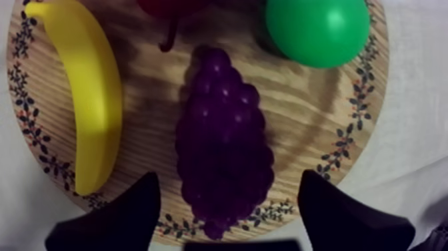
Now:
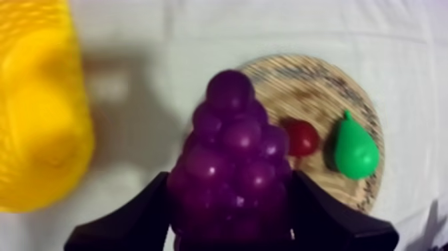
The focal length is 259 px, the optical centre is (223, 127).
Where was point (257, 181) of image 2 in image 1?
moved
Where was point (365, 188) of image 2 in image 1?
[352, 99]
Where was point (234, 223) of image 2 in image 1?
moved
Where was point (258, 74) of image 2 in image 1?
out of view
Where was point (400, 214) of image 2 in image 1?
[420, 158]
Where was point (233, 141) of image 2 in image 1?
moved
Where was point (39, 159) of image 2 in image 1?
out of view
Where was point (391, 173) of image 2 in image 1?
[406, 80]
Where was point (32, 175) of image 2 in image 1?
out of view
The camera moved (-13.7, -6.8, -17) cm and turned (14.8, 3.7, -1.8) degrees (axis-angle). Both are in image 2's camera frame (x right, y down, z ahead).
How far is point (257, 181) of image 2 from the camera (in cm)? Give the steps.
Match in image 1: it moved, so can't triangulate
Depth ≈ 10.5 cm
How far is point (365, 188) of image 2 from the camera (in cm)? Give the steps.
Match in image 1: (352, 99)
Lens distortion: too large to triangulate
Depth ≈ 37.2 cm
